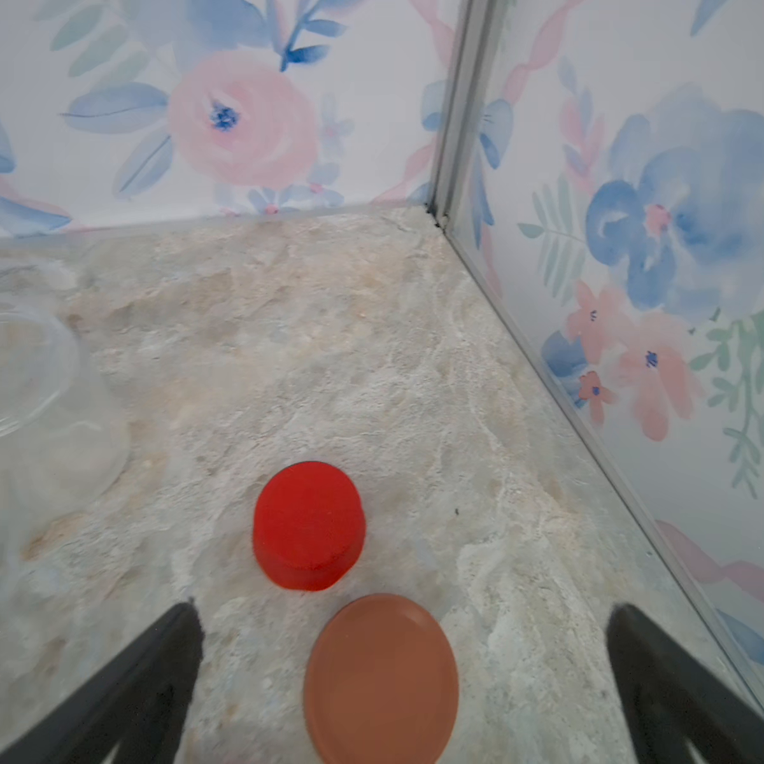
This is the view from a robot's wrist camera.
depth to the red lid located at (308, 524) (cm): 25.7
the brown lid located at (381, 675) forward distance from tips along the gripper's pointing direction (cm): 7.6
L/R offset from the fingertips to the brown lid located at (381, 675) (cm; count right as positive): -1.6
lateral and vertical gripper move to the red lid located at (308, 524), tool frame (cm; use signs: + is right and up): (-6.2, -9.8)
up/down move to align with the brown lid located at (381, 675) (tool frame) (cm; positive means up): -14.3
